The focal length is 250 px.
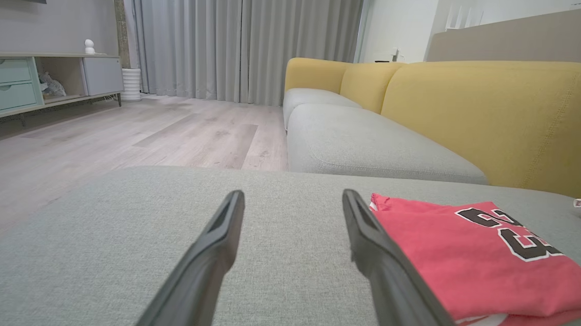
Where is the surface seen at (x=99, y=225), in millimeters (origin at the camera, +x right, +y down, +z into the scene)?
(-221, 73, 281)

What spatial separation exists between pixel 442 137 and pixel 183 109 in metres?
2.550

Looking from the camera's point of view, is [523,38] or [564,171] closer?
[564,171]

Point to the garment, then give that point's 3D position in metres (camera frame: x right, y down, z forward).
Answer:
(465,254), at (0.171, 0.089, 0.234)

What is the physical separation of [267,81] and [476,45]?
2666mm

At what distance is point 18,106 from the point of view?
1507 millimetres

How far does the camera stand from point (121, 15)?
270.3cm

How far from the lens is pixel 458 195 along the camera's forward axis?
0.431 metres

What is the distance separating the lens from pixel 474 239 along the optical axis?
24.5cm

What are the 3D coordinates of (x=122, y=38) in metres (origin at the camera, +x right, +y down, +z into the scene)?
(-1.836, -1.369, 2.749)

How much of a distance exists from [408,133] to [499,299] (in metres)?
0.912

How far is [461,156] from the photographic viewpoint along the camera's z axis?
0.893 meters

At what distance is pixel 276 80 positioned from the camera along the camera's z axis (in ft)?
11.710

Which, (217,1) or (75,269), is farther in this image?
(217,1)

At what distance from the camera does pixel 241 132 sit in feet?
6.932

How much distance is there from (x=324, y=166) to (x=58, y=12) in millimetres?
2821

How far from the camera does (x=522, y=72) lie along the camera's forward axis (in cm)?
73.1

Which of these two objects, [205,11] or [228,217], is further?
[205,11]
